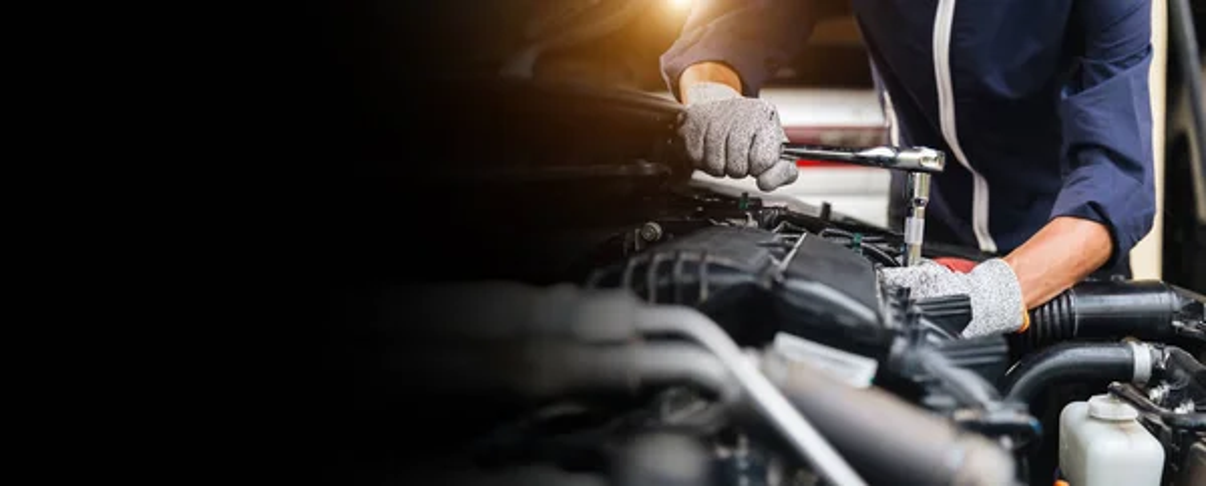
Input: So is the surface at [163, 167] further from the camera than 40 cm, would you say?
Output: Yes
Input: So is the white work glove at pixel [973, 284] further from the camera than 100 cm, would you say?
Output: Yes
Input: So is the surface at [27, 173] further from the camera than 40 cm, would you say?
Output: Yes
Input: So is the surface at [965, 61] further from the camera than 550 cm, would you say?
Output: No
